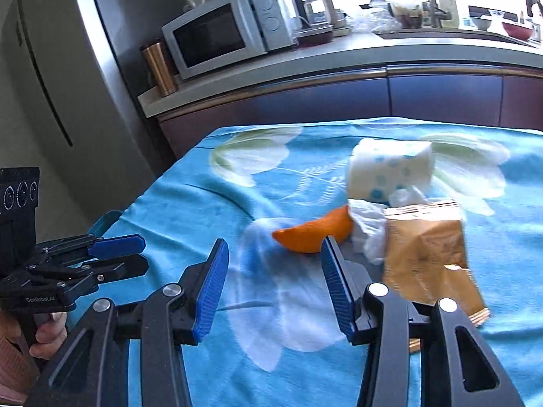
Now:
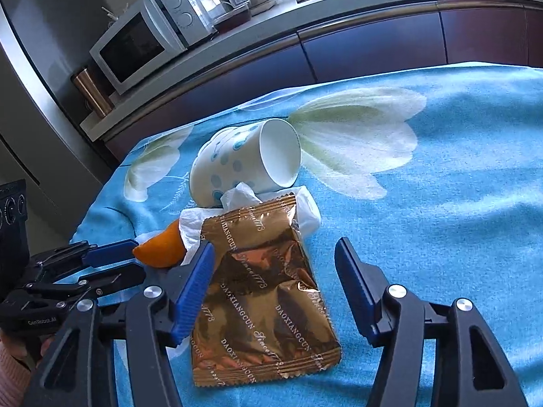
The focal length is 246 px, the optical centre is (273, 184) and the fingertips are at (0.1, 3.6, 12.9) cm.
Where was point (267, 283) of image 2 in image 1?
[440, 263]
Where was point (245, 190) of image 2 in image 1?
[417, 191]
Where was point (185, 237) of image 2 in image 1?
[362, 224]
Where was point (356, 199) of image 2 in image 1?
[475, 213]
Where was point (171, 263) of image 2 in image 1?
[321, 248]
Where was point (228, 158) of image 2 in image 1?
[398, 164]
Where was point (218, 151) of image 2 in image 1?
[383, 156]
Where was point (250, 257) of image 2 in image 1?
[433, 241]
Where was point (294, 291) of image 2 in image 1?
[455, 270]
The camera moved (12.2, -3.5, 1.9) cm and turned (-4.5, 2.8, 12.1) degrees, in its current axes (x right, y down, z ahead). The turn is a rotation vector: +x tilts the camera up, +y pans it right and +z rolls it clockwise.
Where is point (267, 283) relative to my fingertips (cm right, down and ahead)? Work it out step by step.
Match in image 1: (440, 263)
Lens distortion: too large to triangulate
Estimated depth ≈ 12.6 cm
Right of the camera ≈ -0.3 cm
Down from the camera ≈ 5.4 cm
From the fingertips = (right, down, depth) - fingertips = (-0.3, 5.4, 12.6) - (0.1, 3.6, 12.9) = (-0.4, 1.8, -0.3) cm
Between the fingers? maybe
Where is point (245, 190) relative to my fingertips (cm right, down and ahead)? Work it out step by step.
Match in image 1: (417, 191)
Lens distortion: too large to triangulate
Estimated depth ≈ 15.7 cm
Right of the camera = (x - centre x) · depth / focal length = (245 - 273) · 15.7 / 246 = -1.8 cm
Down from the camera = (y - centre y) · depth / focal length = (190 - 184) · 15.7 / 246 = 0.4 cm
From the fingertips = (right, down, depth) - fingertips = (-1.8, 0.4, 15.7) - (0.1, 3.6, 12.9) = (-1.9, -3.2, 2.8) cm
Between the fingers? no
